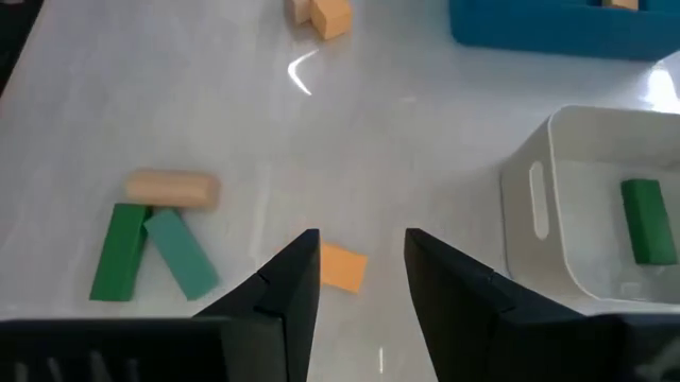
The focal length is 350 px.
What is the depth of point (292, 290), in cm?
6.8
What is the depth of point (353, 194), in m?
0.297
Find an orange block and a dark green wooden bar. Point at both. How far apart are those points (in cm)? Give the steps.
Orange block: pixel (342, 266), depth ≈ 26.7 cm
Dark green wooden bar: pixel (643, 219), depth ≈ 28.8 cm
Gap across the image ≈ 25.6 cm
Depth gap = 28.8 − 26.7 = 2.1 cm
Total distance = √(gap across the image² + depth gap²) = √(25.6² + 2.1²) = 25.7 cm
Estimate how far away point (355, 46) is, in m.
0.344
